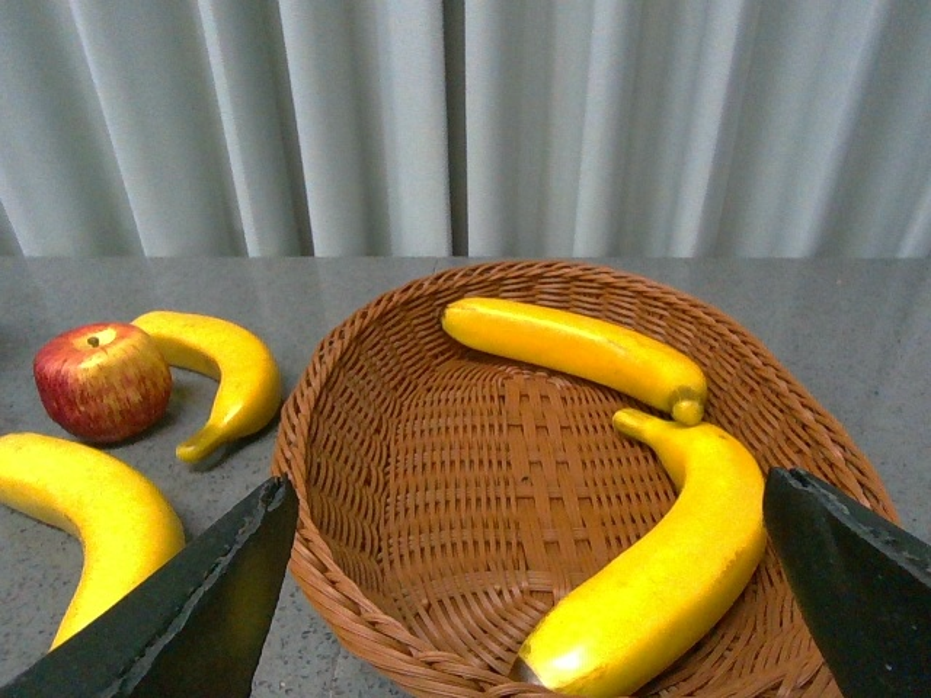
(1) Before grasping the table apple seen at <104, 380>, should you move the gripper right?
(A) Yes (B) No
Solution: B
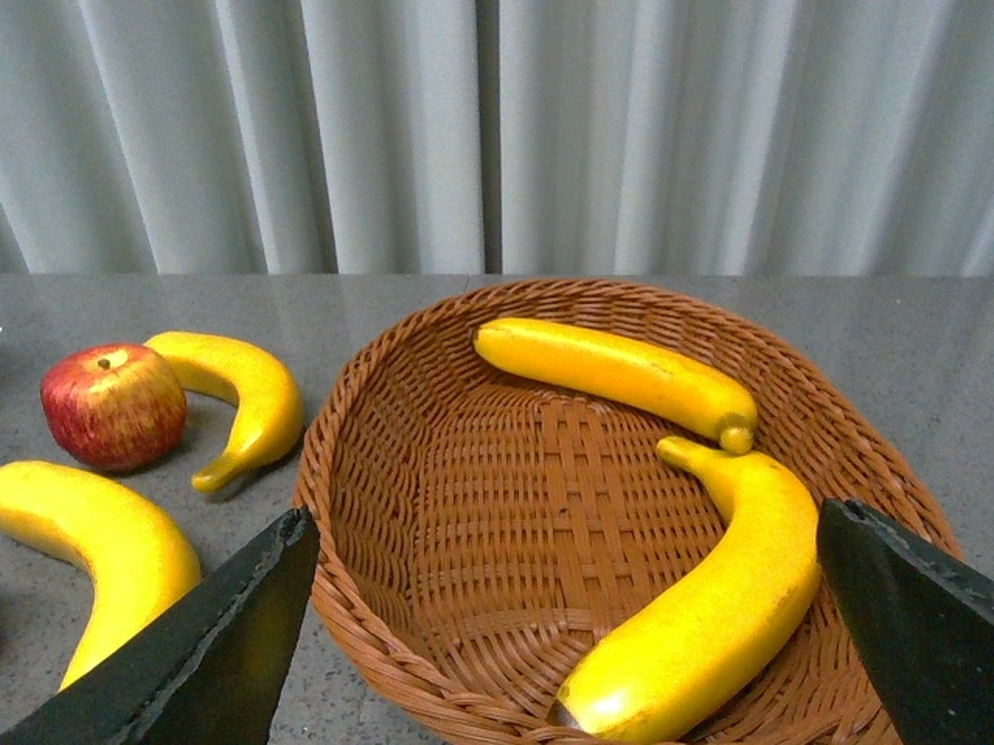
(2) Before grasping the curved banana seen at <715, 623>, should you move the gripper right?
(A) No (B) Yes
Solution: B
